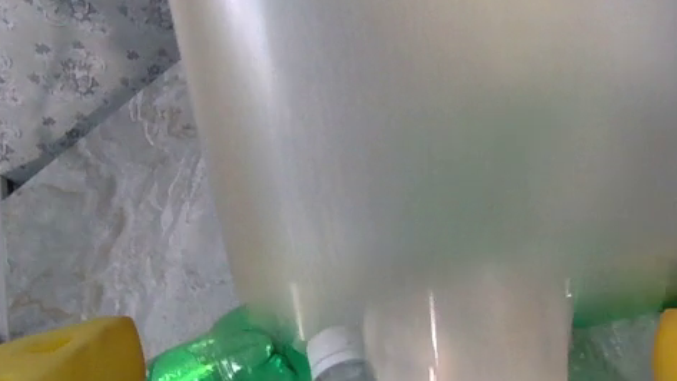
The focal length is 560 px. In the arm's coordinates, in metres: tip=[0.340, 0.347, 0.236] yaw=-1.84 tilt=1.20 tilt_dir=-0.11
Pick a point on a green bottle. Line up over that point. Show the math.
Green bottle: at (239, 364)
Spot straight below the gripper: below the picture
Offset right in the picture ~ -0.154 m
Offset up in the picture ~ 0.068 m
Picture right, in the arm's axes = (cos(yaw), sin(yaw)) = (cos(-1.84), sin(-1.84)) = (-0.266, -0.964)
Picture up, in the arm's axes = (-sin(yaw), cos(yaw)) = (0.964, -0.266)
Move = offset right * picture right + offset up * picture up = -0.154 * (-0.266, -0.964) + 0.068 * (0.964, -0.266) = (0.107, 0.130) m
Target = tip + move = (0.340, 0.347) + (0.107, 0.130) = (0.447, 0.477) m
Length of the move = sqrt(0.107**2 + 0.130**2) = 0.168 m
Lined up already (within 0.02 m)? 0.168 >= 0.02, so no
